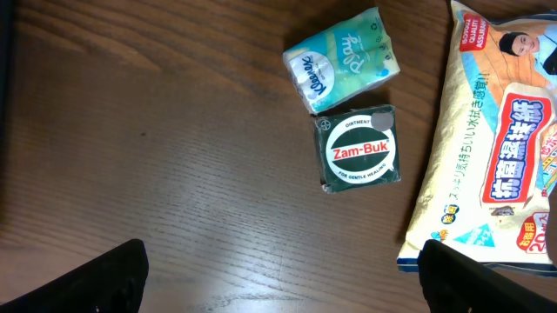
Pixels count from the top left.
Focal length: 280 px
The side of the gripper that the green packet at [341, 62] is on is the right.
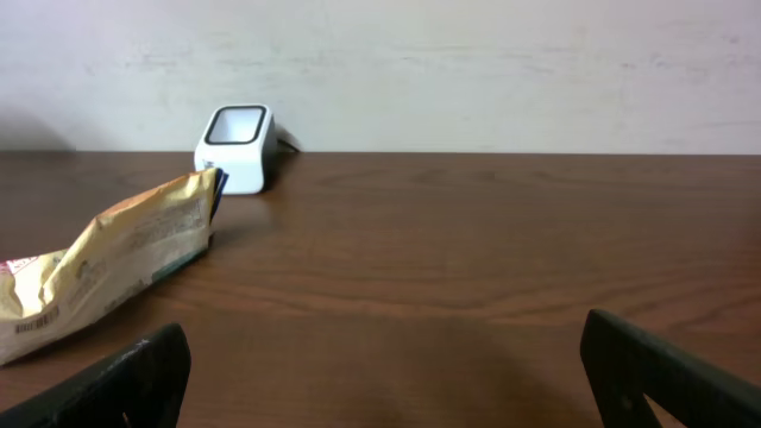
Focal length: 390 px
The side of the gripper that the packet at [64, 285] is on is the left.
